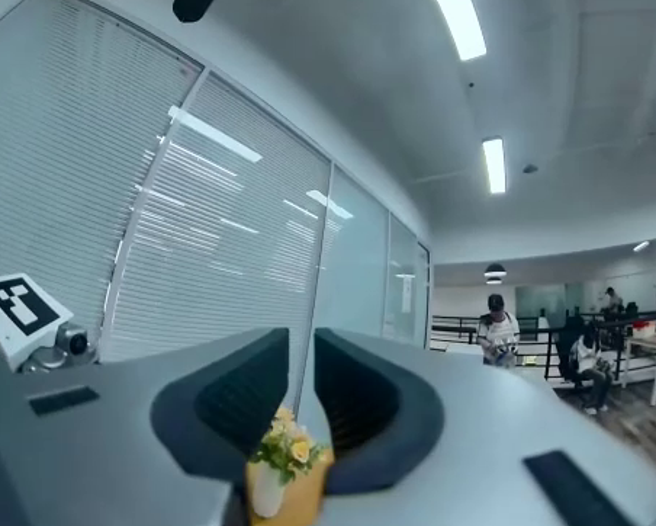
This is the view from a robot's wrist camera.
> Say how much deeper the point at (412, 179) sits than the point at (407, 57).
1.6 m
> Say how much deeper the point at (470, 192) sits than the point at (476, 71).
1.9 m
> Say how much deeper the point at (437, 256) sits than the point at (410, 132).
1.5 m
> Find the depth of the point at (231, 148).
0.9 m
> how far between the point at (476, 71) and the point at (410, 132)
1.1 m
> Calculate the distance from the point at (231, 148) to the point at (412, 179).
3.0 m
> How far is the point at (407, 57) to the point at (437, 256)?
3.4 m
